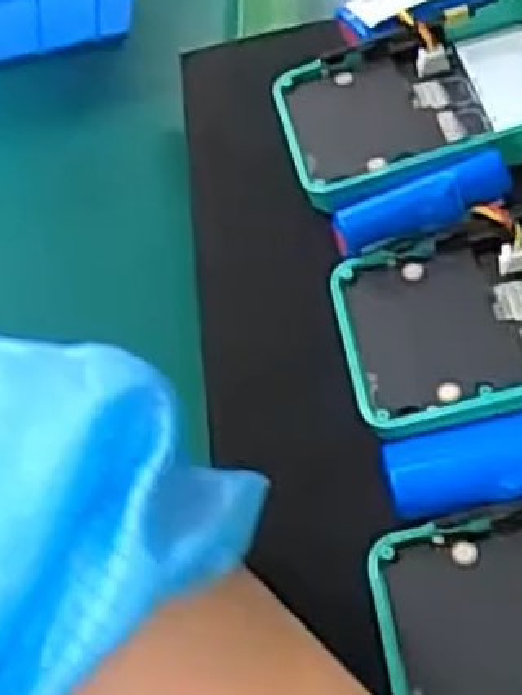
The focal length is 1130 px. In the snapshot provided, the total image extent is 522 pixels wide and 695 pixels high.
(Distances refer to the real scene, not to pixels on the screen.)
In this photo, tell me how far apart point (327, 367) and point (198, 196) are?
0.104 meters

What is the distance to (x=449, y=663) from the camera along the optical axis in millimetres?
356

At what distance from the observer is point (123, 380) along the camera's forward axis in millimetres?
296

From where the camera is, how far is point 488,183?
0.423 m

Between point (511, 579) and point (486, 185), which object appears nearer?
point (511, 579)

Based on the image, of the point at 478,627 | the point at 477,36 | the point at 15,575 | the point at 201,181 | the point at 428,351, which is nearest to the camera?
the point at 15,575

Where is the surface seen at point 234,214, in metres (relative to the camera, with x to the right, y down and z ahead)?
(-0.013, -0.063, 0.532)

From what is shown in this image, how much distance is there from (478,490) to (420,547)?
2.7cm

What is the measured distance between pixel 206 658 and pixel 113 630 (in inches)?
1.10

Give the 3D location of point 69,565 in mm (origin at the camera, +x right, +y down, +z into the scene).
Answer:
(-46, 52, 274)

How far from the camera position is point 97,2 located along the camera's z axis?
52.4 centimetres

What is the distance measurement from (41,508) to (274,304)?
290 mm

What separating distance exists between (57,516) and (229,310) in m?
0.300

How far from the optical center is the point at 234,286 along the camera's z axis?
559 mm

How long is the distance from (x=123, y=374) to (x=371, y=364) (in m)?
0.132

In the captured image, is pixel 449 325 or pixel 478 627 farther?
pixel 449 325

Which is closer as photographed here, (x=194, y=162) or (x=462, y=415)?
(x=462, y=415)

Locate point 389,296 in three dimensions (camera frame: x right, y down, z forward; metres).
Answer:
(0.047, -0.019, 0.419)

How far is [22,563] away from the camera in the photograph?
267 mm

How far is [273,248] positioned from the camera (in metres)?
0.534

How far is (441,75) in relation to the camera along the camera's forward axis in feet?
1.546

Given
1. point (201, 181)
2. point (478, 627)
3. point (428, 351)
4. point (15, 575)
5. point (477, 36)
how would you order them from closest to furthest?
point (15, 575), point (478, 627), point (428, 351), point (477, 36), point (201, 181)

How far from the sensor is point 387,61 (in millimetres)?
477
